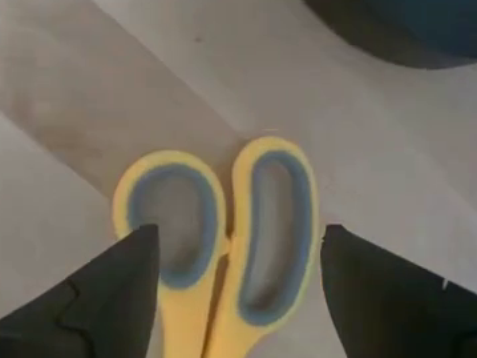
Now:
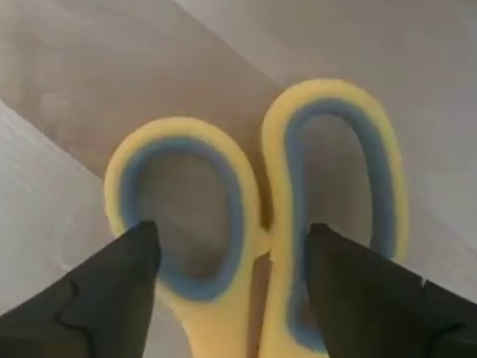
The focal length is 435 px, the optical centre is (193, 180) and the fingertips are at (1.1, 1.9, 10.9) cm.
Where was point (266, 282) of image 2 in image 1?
[223, 276]
